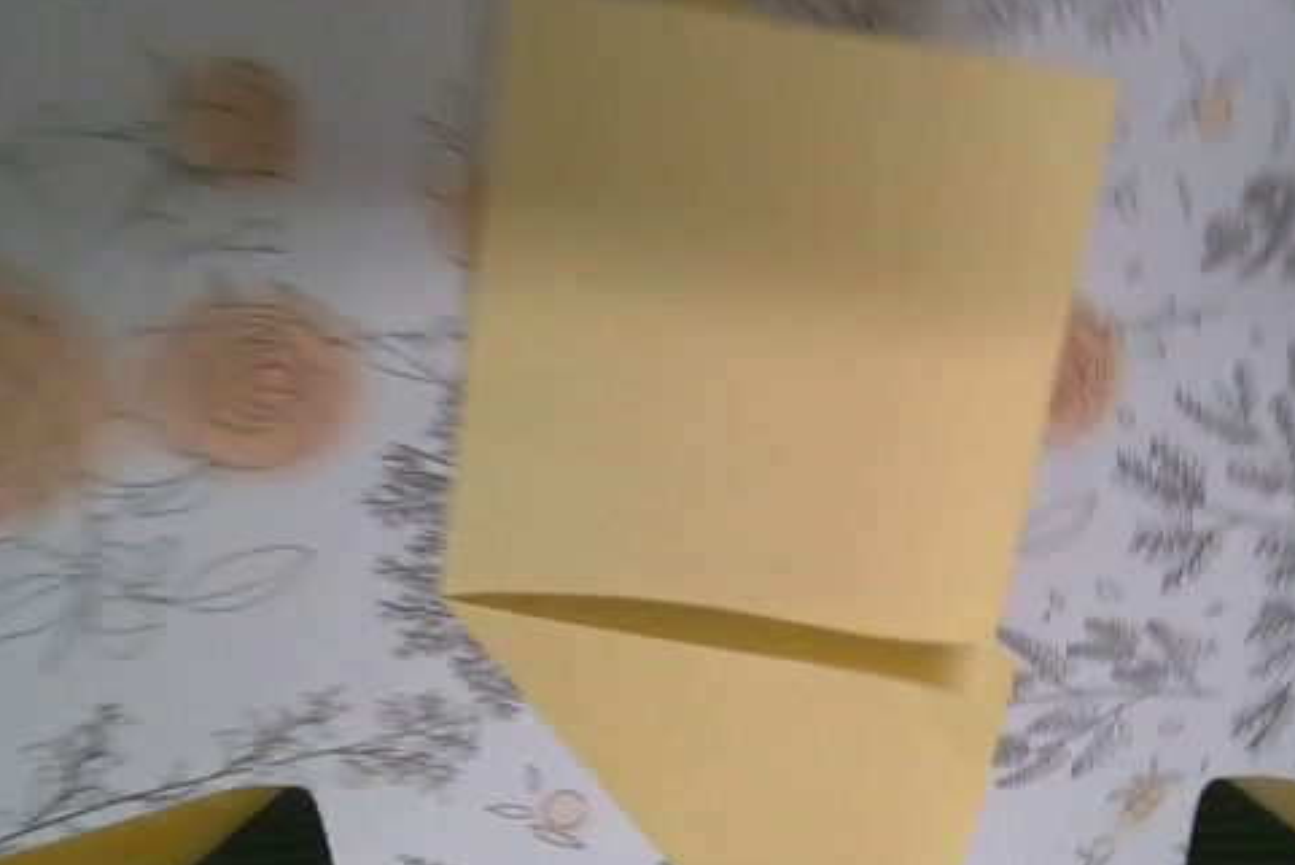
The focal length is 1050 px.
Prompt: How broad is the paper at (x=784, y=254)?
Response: 9.5 cm

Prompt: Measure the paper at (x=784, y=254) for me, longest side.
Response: 14.4 cm

